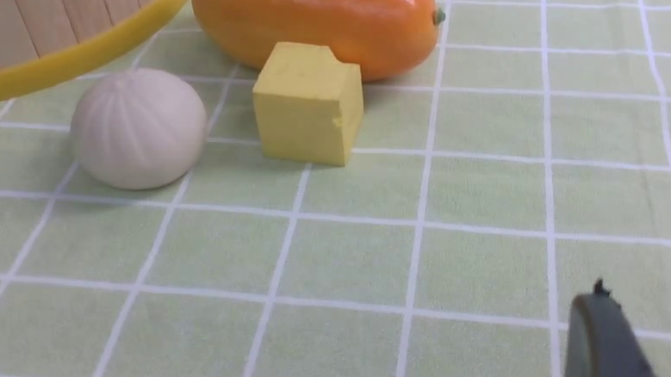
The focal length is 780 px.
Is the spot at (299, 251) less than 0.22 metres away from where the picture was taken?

No.

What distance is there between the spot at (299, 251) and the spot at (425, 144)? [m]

0.074 metres.

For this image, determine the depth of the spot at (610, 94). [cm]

33.5 centimetres.

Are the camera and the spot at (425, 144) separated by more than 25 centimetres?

Yes.

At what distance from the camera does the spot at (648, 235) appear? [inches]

10.9 inches.

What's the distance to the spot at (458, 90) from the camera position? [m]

0.347 metres.

